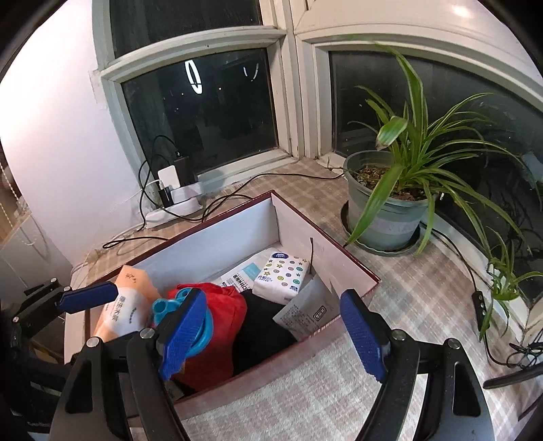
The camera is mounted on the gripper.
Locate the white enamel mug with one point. I can't spot any white enamel mug.
What distance is the surface at (408, 203) from the camera at? 21.3 centimeters.
i need the depth for the surface at (205, 366) 15.8 centimeters.
In this picture, how far from the camera is the red pouch? 18.9 centimeters.
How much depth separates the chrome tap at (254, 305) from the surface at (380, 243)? The camera can't see the chrome tap from here.
Locate a spotted tissue pack with one point. (283, 272)
camera to the grey sachet distance pls 21.7 centimeters.
